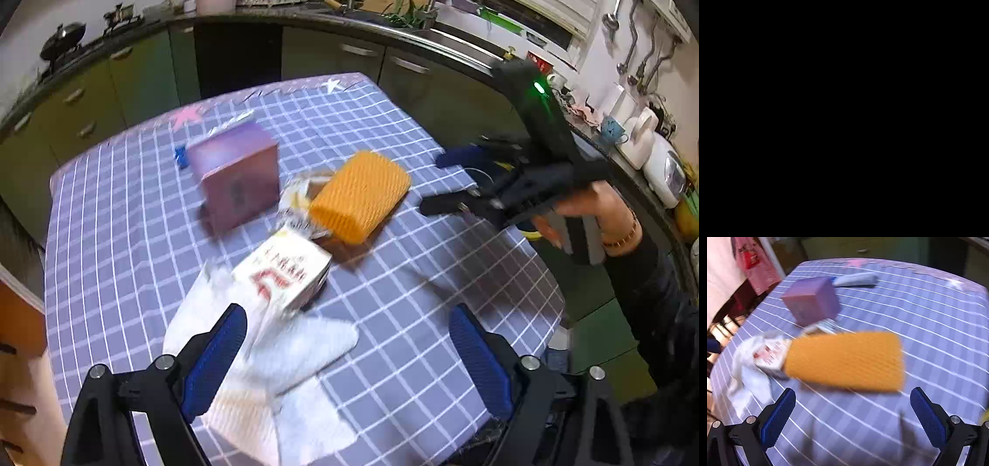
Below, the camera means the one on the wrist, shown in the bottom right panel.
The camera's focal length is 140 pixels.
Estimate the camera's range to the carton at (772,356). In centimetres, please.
19.7 cm
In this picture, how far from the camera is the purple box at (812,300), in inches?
7.7 in
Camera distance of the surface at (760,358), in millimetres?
200 mm
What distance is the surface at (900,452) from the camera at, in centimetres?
12.0 cm
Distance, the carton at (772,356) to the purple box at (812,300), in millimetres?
104 mm
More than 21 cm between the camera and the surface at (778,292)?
yes
